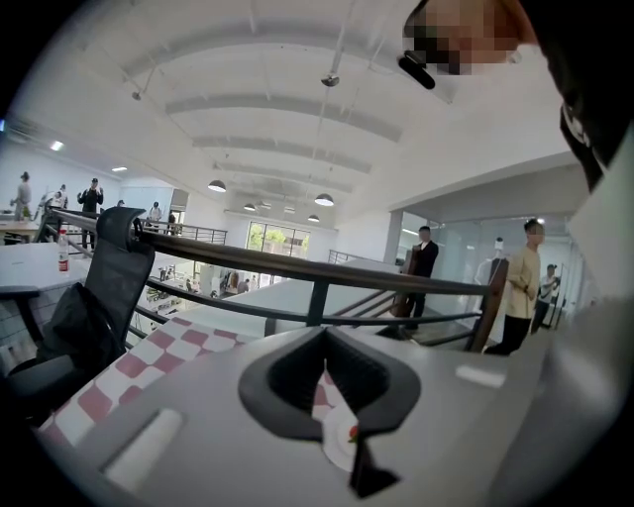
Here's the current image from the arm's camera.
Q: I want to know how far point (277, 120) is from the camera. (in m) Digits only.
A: 2.573
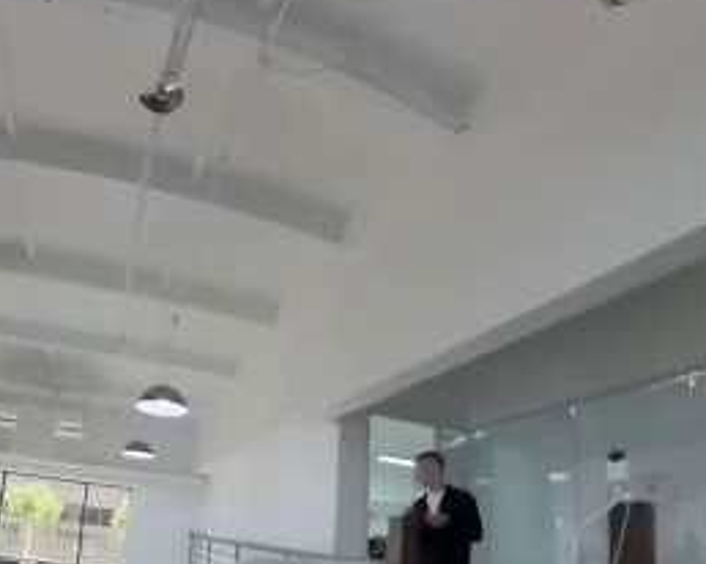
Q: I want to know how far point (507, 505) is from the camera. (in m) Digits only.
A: 3.958
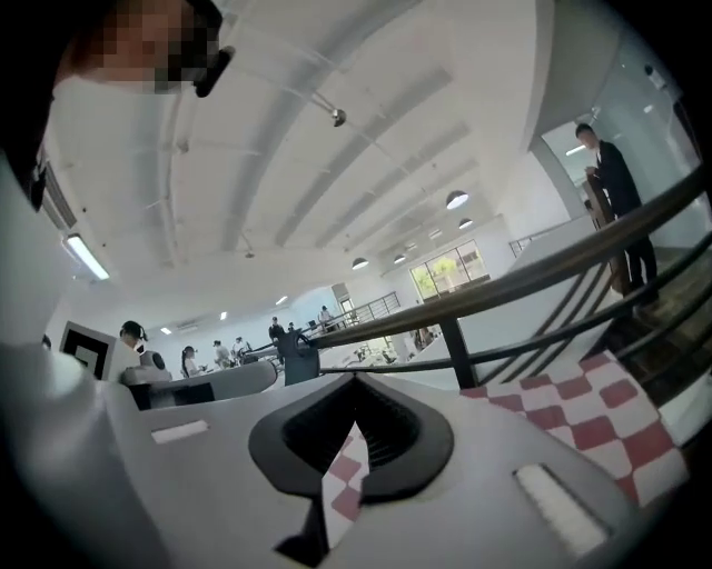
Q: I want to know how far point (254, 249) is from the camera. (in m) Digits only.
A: 4.114
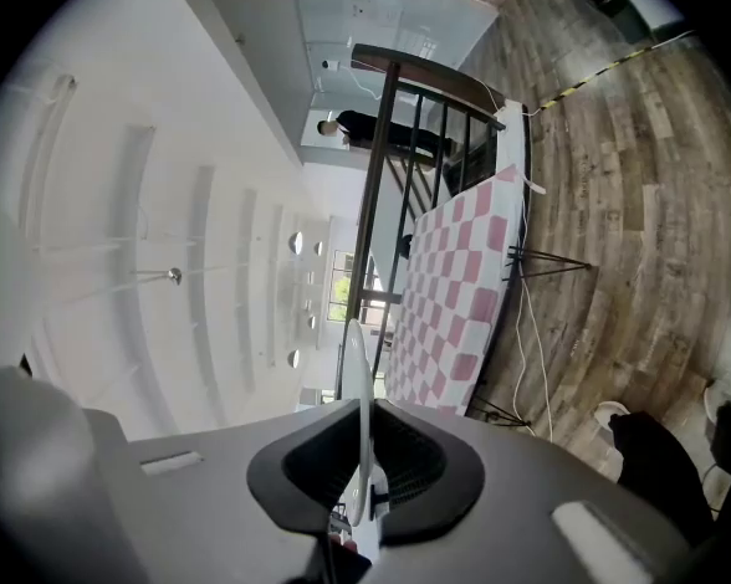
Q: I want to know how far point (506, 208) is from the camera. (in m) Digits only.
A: 0.366
